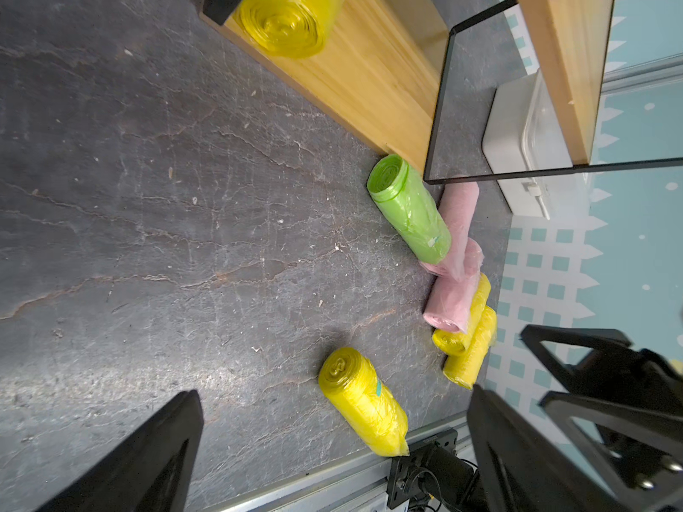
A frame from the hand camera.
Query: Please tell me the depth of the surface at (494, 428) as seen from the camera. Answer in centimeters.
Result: It's roughly 7.9 cm from the lens.
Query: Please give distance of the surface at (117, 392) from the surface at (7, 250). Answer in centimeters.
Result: About 9.5 cm apart.
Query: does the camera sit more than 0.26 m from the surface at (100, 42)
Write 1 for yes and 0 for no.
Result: 0
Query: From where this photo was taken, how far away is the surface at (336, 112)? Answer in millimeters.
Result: It's roughly 264 mm from the lens.
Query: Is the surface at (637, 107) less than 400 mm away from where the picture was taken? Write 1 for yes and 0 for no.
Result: 0
